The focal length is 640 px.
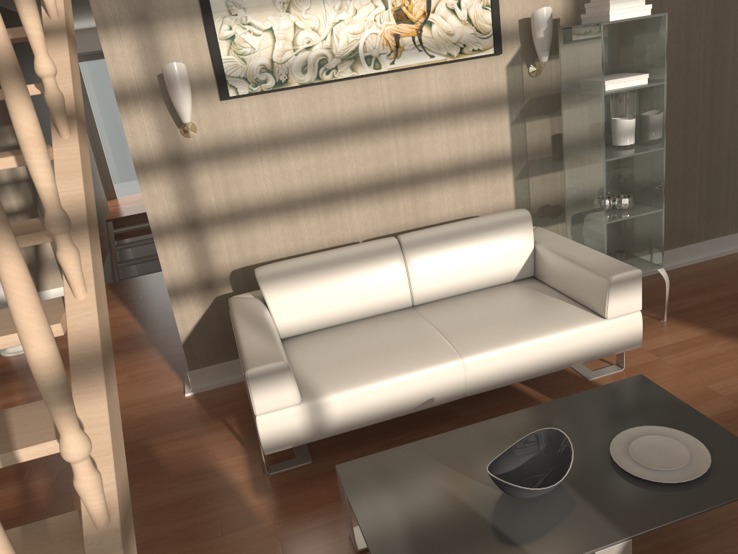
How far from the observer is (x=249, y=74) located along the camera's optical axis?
315 cm

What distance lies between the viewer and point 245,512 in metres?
2.55

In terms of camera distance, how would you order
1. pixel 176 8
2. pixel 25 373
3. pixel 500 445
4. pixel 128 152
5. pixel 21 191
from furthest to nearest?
pixel 128 152 > pixel 21 191 > pixel 25 373 > pixel 176 8 > pixel 500 445

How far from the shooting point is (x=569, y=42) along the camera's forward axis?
126 inches

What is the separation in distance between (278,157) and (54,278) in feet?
9.94

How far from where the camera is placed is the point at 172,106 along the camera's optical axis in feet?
10.2

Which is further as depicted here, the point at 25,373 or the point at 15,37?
the point at 25,373

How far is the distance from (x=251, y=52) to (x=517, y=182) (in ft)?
5.48

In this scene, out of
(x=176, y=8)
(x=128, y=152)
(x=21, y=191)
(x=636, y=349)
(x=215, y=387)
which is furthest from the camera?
(x=128, y=152)

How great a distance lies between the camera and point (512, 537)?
182 cm

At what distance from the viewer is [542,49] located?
11.2 ft

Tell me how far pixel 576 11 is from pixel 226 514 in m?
3.13

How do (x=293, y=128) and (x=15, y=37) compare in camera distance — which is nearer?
(x=15, y=37)

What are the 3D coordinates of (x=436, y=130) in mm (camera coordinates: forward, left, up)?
(3521, -371, 804)

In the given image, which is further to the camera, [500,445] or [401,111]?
[401,111]

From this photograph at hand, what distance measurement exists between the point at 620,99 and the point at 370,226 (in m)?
1.46

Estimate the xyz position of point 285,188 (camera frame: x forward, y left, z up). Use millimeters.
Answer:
(3384, 445, 467)

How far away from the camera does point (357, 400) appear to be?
2.60m

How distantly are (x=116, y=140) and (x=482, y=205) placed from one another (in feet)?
24.4

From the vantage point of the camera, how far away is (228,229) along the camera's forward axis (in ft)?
11.0

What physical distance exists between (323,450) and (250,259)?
1136mm

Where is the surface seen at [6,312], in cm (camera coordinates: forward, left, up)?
(155, 88, -9)

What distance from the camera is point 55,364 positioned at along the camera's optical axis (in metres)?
1.12
